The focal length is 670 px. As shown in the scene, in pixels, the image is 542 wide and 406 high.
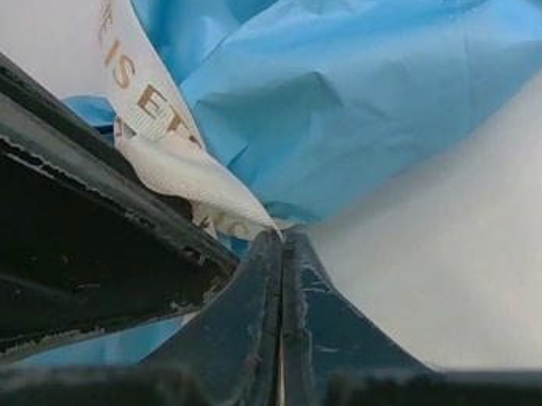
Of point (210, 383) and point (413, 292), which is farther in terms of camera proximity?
point (413, 292)

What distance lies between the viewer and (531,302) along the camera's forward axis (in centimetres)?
18.1

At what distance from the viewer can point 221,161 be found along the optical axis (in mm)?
142

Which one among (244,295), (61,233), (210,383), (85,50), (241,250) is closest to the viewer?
(210,383)

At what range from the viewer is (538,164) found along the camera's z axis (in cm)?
17.7

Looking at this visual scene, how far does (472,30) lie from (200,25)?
0.192 feet

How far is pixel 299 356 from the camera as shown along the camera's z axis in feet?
0.272

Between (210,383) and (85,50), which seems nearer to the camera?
(210,383)

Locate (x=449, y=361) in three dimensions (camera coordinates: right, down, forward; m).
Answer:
(0.052, 0.046, 0.196)

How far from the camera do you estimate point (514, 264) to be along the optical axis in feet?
0.601

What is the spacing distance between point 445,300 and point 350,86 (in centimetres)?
9.0

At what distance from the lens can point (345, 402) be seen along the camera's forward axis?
34mm

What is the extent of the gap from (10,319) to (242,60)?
0.221ft

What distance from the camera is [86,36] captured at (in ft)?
0.916

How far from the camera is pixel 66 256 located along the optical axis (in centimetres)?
13.0

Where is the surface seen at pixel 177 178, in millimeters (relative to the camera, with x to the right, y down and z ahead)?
(-19, -5, 139)

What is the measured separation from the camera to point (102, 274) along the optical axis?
13.5cm

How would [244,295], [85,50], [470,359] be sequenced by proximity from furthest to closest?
1. [85,50]
2. [470,359]
3. [244,295]

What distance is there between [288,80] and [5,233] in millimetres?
60

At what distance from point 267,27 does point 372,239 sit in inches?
3.72

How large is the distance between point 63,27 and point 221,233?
178mm

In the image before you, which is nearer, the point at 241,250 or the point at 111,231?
the point at 111,231

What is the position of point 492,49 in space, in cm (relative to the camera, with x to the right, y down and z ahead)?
(4.5, -3.1, 13.3)
